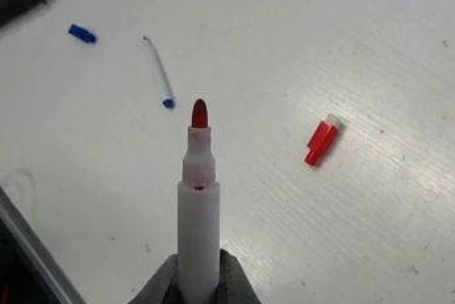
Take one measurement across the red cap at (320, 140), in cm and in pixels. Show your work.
Real span ≈ 4.2 cm
Edge pixels: (308, 163), (335, 117)
Span in pixels = √((335 − 308)² + (163 − 117)²) = 53 px
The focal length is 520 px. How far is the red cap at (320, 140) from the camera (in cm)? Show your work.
Distance from the camera = focal length × real span ÷ span in pixels = 520 × 4.2 ÷ 53 = 41.2 cm
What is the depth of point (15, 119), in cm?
60.5
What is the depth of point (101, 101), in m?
0.536
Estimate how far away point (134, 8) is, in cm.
53.8
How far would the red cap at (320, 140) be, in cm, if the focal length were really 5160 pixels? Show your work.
Distance from the camera = focal length × real span ÷ span in pixels = 5160 × 4.2 ÷ 53 = 408.9 cm
